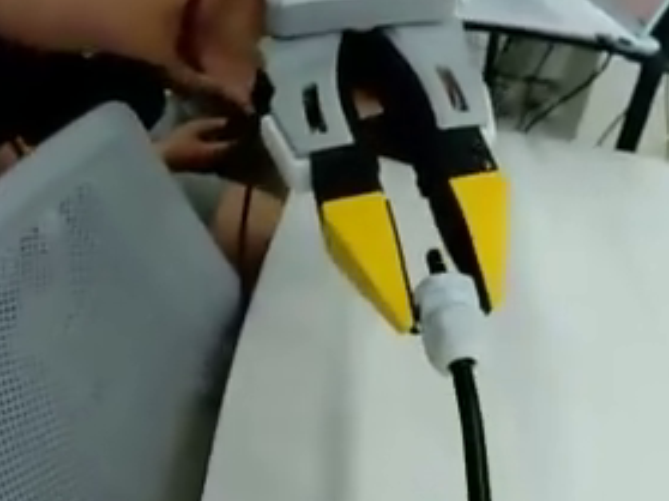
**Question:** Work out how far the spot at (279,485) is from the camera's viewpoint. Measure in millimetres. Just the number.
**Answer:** 246

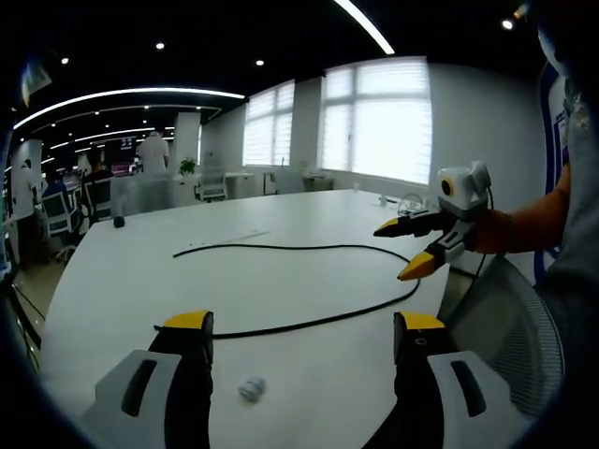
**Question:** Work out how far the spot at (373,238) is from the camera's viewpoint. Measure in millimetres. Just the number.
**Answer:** 685

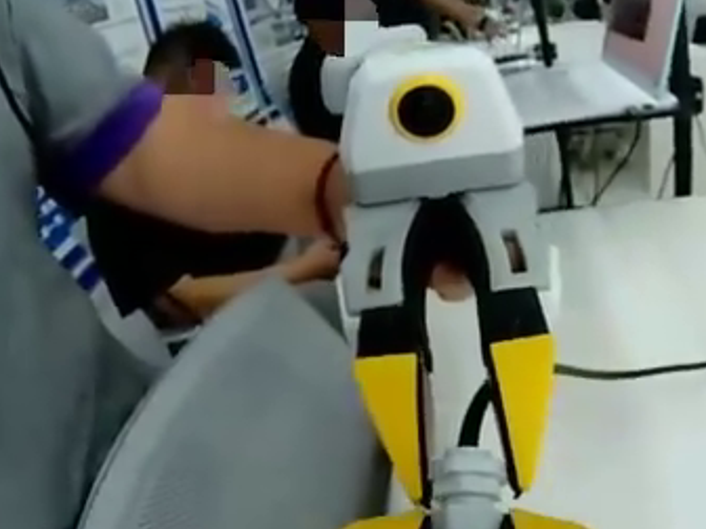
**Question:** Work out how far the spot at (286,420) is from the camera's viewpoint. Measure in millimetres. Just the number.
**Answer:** 315

